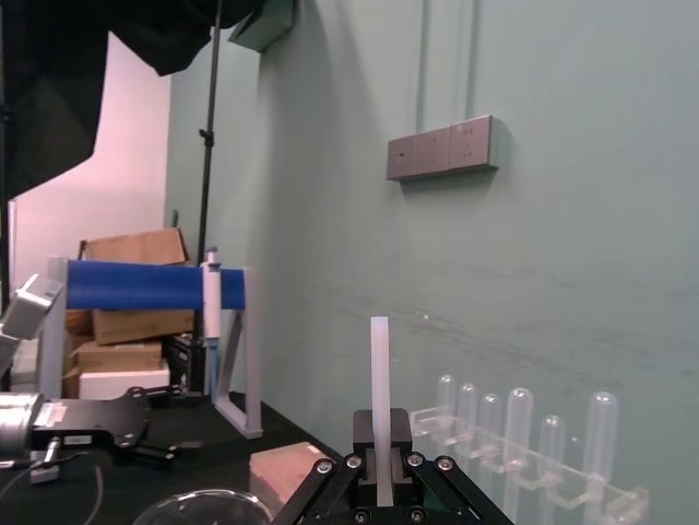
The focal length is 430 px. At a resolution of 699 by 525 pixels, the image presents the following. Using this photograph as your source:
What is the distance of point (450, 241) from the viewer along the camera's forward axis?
853 millimetres

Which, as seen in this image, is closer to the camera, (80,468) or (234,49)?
(80,468)

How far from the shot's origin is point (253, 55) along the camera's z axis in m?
1.619

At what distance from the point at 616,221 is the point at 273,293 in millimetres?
1047

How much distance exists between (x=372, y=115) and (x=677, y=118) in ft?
2.120

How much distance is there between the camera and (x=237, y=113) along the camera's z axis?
1.724 meters

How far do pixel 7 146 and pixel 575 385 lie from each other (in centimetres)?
139.4

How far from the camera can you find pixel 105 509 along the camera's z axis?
19.00 inches

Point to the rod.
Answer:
[379,383]

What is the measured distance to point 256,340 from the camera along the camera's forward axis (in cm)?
72.2

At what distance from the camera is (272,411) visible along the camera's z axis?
2.682 feet

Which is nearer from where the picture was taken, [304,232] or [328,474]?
[328,474]

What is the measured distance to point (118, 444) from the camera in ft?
1.311

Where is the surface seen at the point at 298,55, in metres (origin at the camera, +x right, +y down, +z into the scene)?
(-0.174, -0.678, 1.355)

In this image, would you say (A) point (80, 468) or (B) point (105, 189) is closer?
(A) point (80, 468)

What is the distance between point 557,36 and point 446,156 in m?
0.259

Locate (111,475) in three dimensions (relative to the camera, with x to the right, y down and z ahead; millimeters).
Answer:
(-313, 267, 552)

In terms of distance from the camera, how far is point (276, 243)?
1424 mm
